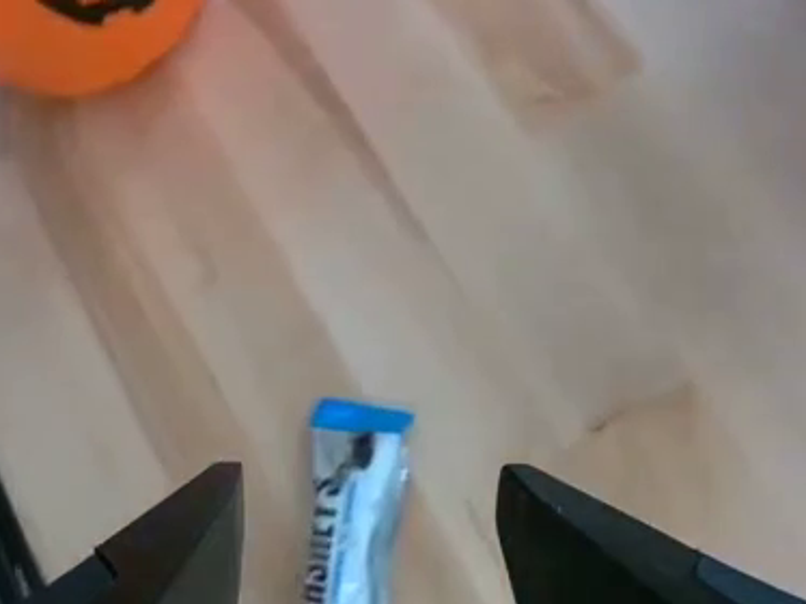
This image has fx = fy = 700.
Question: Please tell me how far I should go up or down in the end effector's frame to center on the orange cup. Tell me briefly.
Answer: Should be 8 centimeters up.

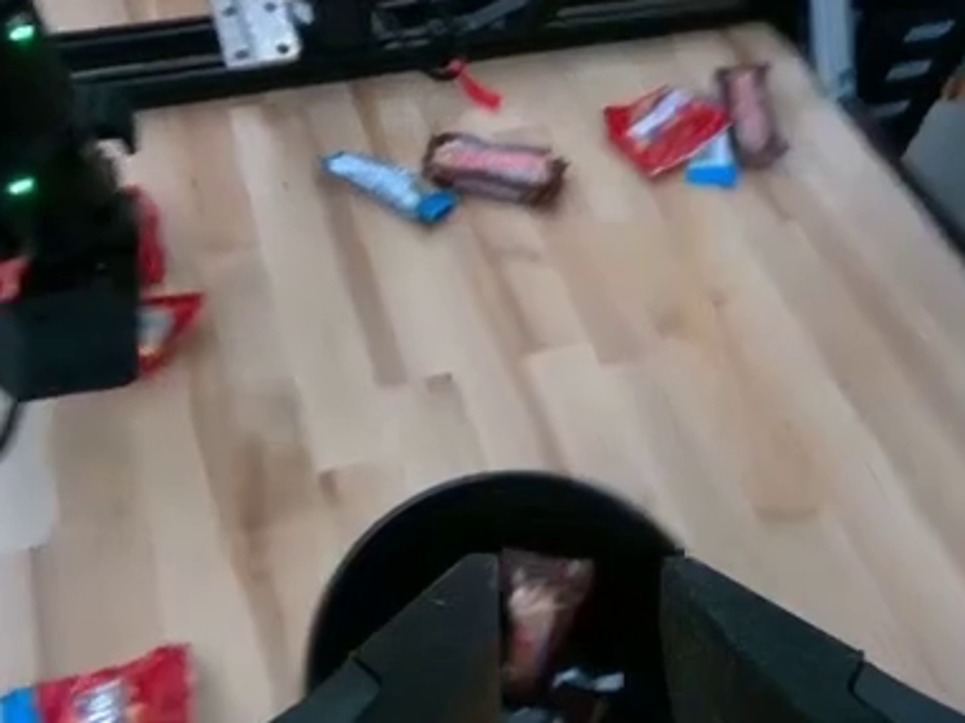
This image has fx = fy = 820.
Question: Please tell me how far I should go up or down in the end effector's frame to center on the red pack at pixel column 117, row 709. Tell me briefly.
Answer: Should be 17 centimeters down.

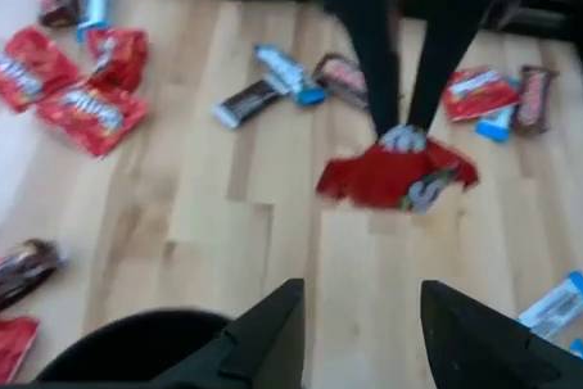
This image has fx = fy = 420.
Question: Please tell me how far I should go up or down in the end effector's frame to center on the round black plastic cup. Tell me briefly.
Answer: Should be 8 centimeters down.

